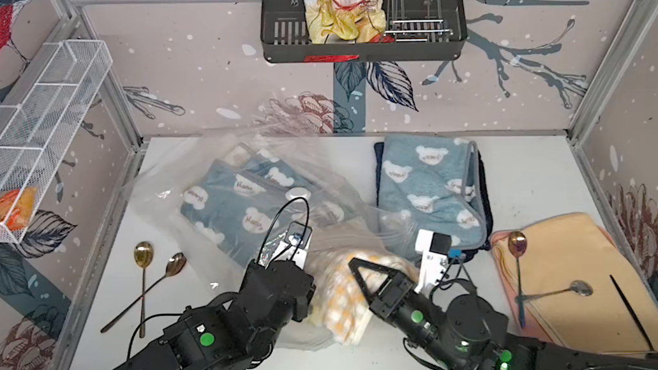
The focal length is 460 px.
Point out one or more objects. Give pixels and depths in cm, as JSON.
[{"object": "orange item in basket", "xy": [16, 207], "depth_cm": 67.6}, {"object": "copper spoon", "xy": [176, 262], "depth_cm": 98.1}, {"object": "gold spoon", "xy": [143, 252], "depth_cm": 99.5}]
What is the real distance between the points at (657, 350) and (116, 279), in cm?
107.0
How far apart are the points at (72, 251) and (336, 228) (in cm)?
58.5
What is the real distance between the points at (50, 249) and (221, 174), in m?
0.371
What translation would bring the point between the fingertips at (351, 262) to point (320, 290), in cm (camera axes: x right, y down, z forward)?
-4.6, 4.2, 0.1
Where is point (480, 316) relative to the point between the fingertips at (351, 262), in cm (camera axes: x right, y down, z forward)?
14.1, 3.2, -15.3
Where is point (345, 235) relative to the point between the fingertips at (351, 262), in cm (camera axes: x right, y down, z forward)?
-0.2, -0.6, 26.1
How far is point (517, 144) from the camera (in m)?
1.208
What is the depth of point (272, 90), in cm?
119.3
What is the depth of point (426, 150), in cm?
112.7
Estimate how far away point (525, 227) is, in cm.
103.2
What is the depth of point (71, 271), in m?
1.010
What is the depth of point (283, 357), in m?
0.865
